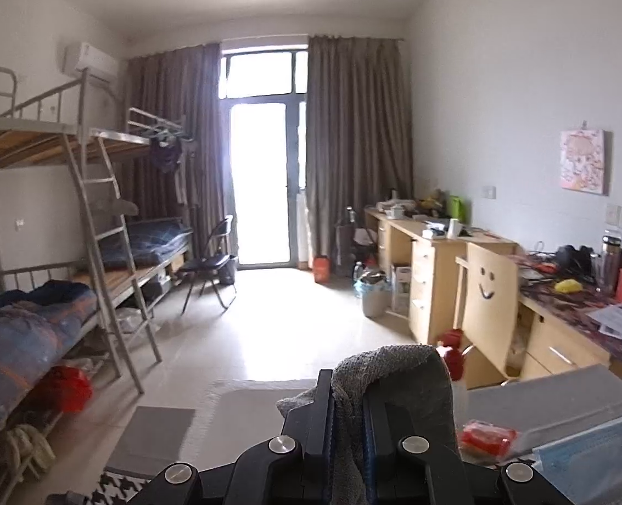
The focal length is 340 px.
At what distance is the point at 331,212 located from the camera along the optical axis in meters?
3.726

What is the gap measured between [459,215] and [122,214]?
93.35 inches

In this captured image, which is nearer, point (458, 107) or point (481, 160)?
point (481, 160)

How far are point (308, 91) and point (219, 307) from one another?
2.460 metres

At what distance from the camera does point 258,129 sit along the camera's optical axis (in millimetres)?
3714

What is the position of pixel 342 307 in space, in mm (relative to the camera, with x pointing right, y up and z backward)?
(267, -460, -2820)

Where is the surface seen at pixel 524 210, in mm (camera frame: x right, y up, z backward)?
(1229, 280, -1689)

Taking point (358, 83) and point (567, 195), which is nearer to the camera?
point (567, 195)

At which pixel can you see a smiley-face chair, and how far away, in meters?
(489, 304), 1.127 meters

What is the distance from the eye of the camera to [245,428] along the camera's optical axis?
0.293 m

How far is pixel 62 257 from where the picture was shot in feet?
8.291

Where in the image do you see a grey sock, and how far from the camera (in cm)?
(398, 375), 10.2 cm

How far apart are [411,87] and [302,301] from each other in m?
2.686

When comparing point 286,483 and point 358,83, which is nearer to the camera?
point 286,483

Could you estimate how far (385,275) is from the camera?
104.83 inches

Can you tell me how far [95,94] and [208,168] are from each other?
165.8 centimetres

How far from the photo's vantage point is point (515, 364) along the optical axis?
3.234ft

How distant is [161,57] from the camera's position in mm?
3281

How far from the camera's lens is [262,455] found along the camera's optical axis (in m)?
0.068
